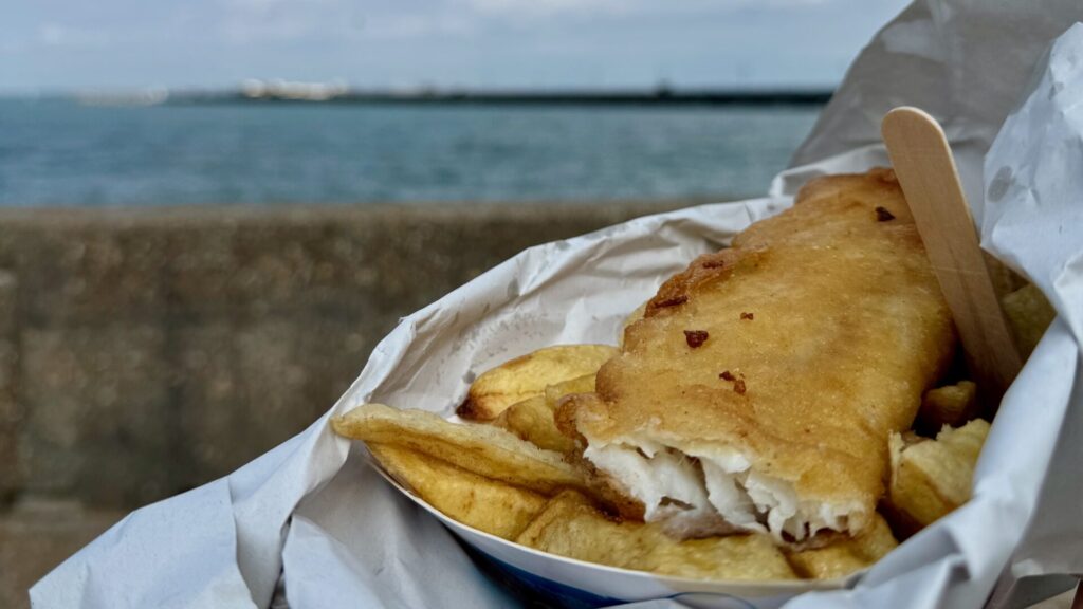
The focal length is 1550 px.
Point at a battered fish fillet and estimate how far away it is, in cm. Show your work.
Location: (775, 371)
Endpoints: (626, 514), (915, 234)
Apparent size = sqrt((915 - 626)^2 + (514 - 234)^2) = 402 px
Real size ≈ 11.1 cm
Distance from the camera = focal length * real size / apparent size = 1550 * 11.1 / 402 = 42.8 cm
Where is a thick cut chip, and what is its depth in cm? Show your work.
Location: (647, 546)
Endpoints: (527, 528), (793, 573)
Apparent size = sqrt((793 - 527)^2 + (573 - 528)^2) = 270 px
Real size ≈ 7.0 cm
Distance from the camera = focal length * real size / apparent size = 1550 * 7.0 / 270 = 40.2 cm
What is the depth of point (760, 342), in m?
0.437
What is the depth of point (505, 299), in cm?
54.8
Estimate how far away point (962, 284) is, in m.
0.461
